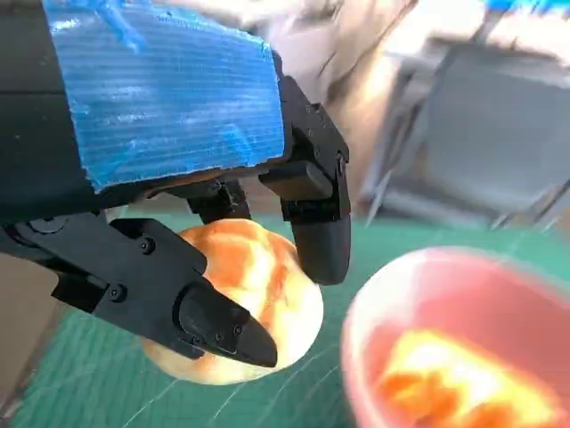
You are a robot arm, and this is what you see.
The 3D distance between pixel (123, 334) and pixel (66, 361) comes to 0.044m.
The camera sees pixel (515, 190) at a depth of 0.965m.
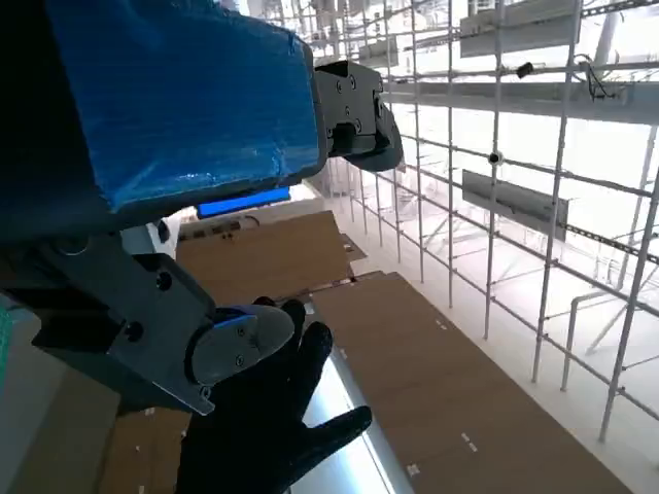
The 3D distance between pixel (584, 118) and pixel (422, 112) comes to 1.683m.
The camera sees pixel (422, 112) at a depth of 3.598m.
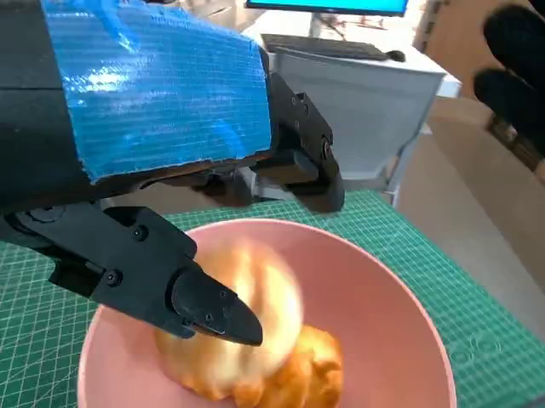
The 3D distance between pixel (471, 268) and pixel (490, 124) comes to 2.043m.
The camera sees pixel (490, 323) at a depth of 0.331m.
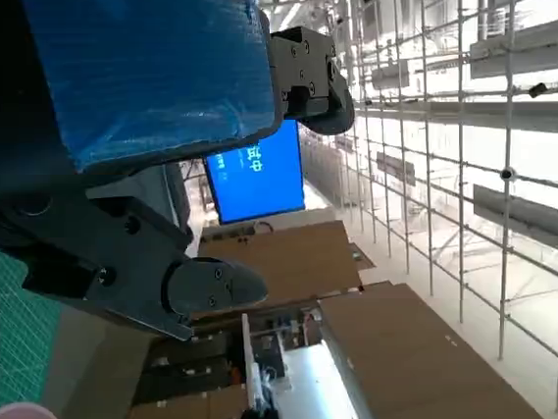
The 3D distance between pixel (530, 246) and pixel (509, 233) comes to 0.165m.
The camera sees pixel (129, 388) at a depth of 2.543m.
